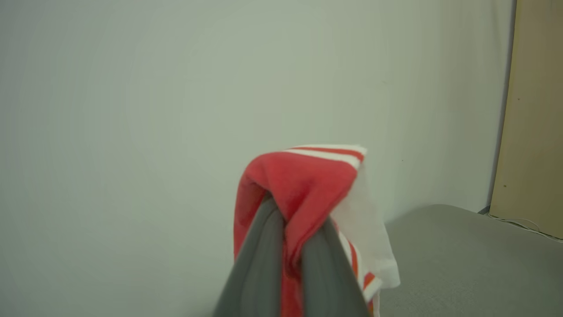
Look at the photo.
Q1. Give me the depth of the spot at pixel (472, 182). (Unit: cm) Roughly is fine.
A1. Approximately 90 cm

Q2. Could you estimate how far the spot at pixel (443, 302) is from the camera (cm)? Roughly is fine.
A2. Approximately 41 cm

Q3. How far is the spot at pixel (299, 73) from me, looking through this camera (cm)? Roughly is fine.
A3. Approximately 49 cm

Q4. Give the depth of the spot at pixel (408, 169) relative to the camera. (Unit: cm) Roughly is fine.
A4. Approximately 72 cm

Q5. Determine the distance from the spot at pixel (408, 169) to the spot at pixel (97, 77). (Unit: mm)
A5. Approximately 844 mm

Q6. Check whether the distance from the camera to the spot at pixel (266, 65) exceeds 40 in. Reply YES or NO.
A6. NO

